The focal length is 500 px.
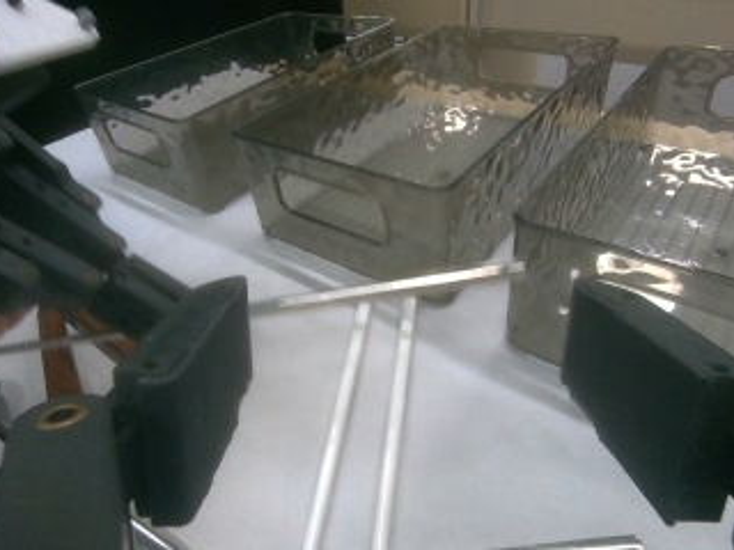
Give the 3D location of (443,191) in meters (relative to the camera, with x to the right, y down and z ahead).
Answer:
(0.036, -0.039, 0.232)

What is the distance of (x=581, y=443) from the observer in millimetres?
210

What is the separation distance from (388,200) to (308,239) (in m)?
0.09

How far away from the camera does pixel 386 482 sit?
20.3 centimetres

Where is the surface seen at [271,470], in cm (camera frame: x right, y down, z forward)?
(-4.1, 8.4, 21.3)

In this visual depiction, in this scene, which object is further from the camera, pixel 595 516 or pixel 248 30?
pixel 248 30

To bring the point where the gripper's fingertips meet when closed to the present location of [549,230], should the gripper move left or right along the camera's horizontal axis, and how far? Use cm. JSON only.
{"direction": "right", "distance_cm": 6.5}

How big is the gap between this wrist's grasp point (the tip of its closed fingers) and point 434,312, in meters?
0.17

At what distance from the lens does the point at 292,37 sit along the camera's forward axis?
56.8cm

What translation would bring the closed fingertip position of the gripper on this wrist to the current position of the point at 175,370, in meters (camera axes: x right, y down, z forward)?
(-0.032, 0.006, -0.049)

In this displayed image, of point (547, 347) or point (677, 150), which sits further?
point (677, 150)

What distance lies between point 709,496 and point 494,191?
0.717 ft

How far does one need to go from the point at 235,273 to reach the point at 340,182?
0.10 meters

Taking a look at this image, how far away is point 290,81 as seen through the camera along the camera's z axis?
393mm

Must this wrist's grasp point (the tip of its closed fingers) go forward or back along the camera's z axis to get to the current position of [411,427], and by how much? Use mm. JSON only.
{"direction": "forward", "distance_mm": 111}

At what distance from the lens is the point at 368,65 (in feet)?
1.27

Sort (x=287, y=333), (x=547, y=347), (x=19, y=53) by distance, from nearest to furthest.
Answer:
(x=19, y=53), (x=547, y=347), (x=287, y=333)

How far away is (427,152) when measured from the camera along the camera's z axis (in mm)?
424

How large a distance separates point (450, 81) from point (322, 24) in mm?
166

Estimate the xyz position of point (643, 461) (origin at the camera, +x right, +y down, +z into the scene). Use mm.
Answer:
(45, 31, 81)

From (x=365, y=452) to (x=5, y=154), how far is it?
183 millimetres

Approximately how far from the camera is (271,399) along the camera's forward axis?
0.24m

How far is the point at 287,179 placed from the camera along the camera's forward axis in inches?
13.14

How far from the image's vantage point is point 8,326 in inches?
6.72

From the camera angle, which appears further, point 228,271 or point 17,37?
point 228,271

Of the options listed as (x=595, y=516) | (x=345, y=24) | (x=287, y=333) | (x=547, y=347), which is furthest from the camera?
(x=345, y=24)

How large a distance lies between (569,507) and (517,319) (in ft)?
0.28
